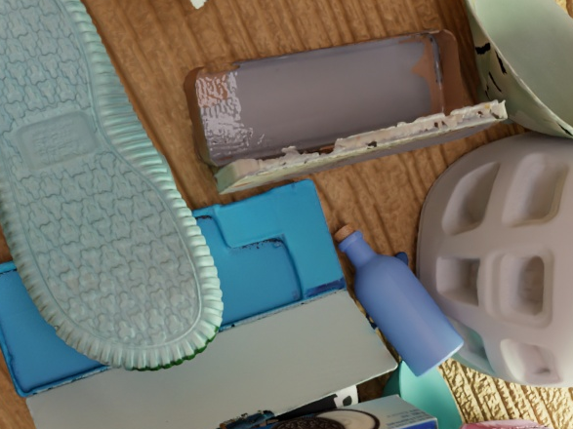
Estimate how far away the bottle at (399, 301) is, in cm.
70.4
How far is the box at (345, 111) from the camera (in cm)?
65.4
